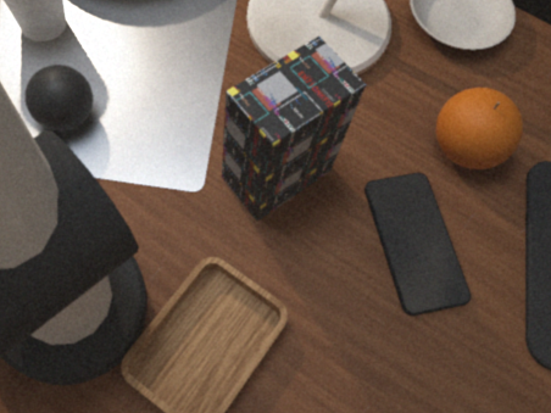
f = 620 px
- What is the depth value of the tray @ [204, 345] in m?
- 0.571 m
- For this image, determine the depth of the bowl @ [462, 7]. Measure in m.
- 0.759 m
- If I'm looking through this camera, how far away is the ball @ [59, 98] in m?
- 0.590 m
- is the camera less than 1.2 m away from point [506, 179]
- Yes
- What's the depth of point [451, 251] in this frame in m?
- 0.626 m
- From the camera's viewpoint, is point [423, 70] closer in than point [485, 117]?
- No
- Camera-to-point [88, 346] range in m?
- 0.528 m
